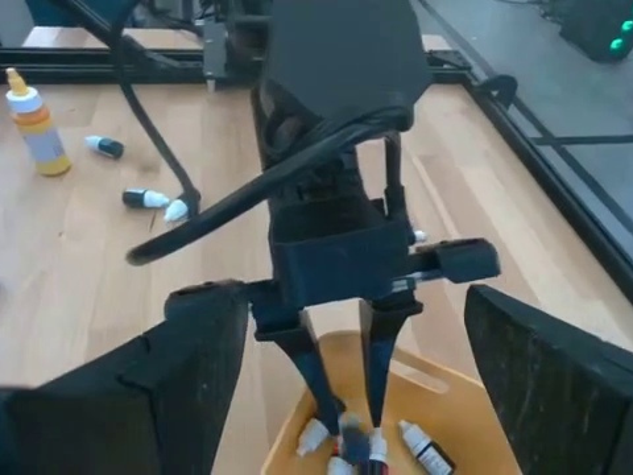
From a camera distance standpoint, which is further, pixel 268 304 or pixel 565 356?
pixel 268 304

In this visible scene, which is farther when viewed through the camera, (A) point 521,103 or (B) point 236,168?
(A) point 521,103

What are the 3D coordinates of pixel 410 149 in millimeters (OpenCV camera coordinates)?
(128, -120, 582)

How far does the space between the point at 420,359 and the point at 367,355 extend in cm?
6.7

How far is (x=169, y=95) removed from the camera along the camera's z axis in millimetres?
619

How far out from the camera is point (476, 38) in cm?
296.5

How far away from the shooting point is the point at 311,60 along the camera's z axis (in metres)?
0.162

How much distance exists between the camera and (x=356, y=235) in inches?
7.02

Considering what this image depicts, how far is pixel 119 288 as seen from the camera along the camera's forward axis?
1.289 ft

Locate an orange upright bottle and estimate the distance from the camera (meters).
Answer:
(33, 126), 0.437 meters

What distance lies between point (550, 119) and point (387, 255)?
2.592m

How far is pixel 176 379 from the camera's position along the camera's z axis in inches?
2.59

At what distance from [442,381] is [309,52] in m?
0.247

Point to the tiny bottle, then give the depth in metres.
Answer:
(354,429), 0.314 metres

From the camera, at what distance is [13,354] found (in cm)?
34.0

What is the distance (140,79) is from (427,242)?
0.479 meters

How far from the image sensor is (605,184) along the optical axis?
202.2 cm

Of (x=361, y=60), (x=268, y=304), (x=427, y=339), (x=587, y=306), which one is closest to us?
(x=361, y=60)

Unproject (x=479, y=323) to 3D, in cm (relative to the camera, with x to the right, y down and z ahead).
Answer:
(3.8, 2.0, 9.9)
